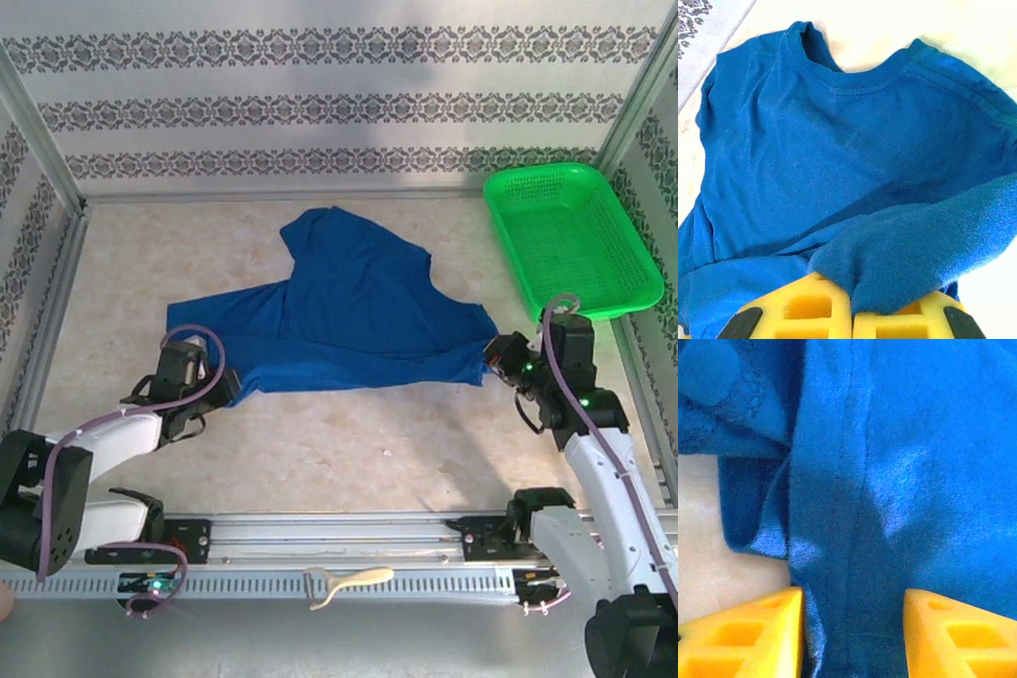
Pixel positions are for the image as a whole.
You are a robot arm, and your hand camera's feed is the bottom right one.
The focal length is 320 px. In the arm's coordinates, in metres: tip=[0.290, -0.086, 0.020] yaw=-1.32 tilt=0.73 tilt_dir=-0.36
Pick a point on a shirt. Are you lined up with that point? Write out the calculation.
Shirt: pixel (937, 438)
Spot straight below the gripper: (854, 604)
Error right in the picture ≈ 0.016 m
Error up in the picture ≈ 0.047 m
Picture right, in the arm's axes = (cos(yaw), sin(yaw)) = (cos(-1.32), sin(-1.32)) = (0.248, -0.969)
Picture up, in the arm's axes = (-sin(yaw), cos(yaw)) = (0.969, 0.248)
Move = error right × picture right + error up × picture up = 0.016 × (0.248, -0.969) + 0.047 × (0.969, 0.248) = (0.050, -0.004) m
New position = tip + move = (0.290, -0.086) + (0.050, -0.004) = (0.340, -0.090) m
Distance to move = √(0.050² + (-0.004)²) = 0.050 m
Lined up (within 0.02 m)? 0.050 ≥ 0.02, so no
